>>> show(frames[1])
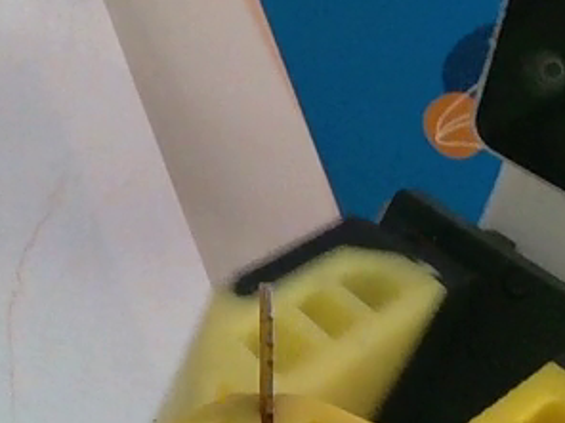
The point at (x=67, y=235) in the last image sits 0.501 metres from the camera.
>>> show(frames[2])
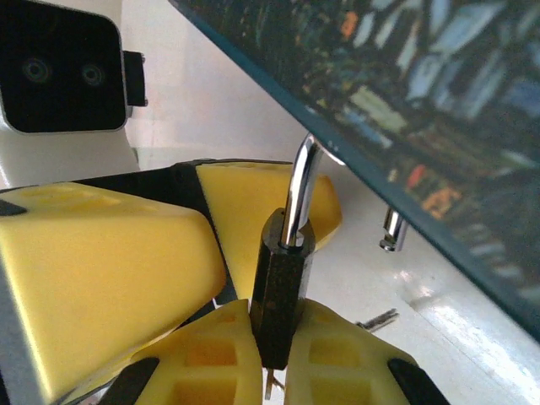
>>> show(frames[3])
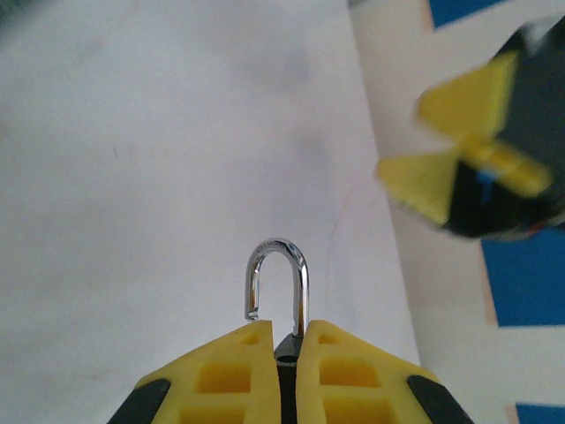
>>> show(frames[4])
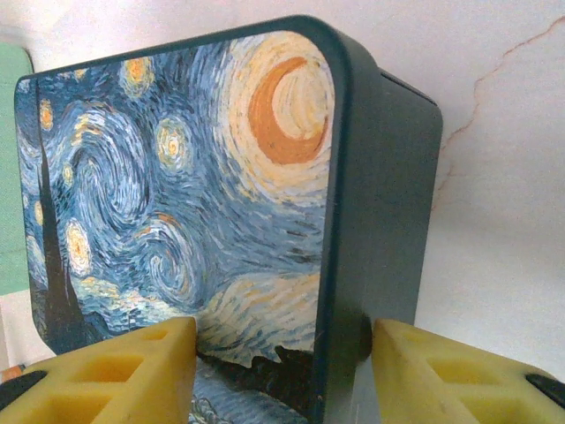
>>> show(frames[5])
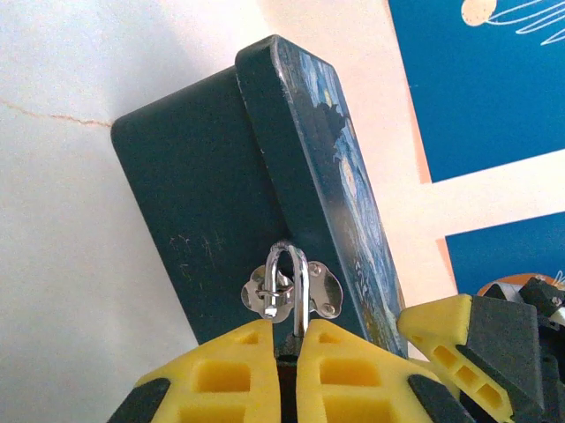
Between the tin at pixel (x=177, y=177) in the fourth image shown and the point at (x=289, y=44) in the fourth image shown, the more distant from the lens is the tin at pixel (x=177, y=177) in the fourth image shown.
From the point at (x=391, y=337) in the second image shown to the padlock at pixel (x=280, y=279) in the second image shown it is 0.083 metres.
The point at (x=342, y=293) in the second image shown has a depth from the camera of 0.150 metres.
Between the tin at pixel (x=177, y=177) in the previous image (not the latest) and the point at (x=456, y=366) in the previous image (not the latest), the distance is 0.080 metres.
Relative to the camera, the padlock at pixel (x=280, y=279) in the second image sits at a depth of 0.072 metres.
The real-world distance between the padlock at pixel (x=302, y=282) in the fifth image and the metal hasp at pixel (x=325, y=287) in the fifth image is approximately 0.023 metres.
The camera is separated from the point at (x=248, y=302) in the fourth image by 0.083 metres.
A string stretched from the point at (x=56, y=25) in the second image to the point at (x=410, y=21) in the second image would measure 0.125 metres.
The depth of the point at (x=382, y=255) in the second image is 0.130 metres.
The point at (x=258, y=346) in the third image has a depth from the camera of 0.076 metres.
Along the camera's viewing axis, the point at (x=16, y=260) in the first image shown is 0.441 metres out.
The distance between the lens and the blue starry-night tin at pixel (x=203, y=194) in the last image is 0.129 metres.
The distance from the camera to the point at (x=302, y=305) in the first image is 0.132 metres.
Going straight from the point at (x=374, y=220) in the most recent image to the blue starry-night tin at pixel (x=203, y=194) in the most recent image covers 0.113 metres.
